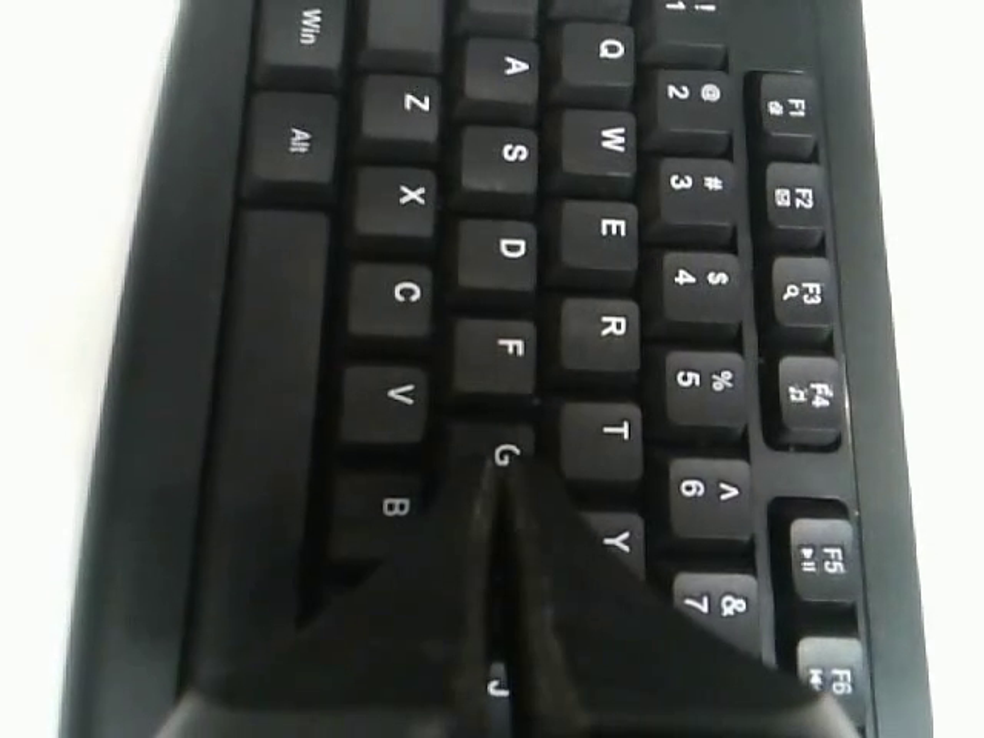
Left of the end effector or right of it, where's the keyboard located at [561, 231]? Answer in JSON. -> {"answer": "right"}
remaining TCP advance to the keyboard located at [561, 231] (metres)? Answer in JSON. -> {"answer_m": 0.037}
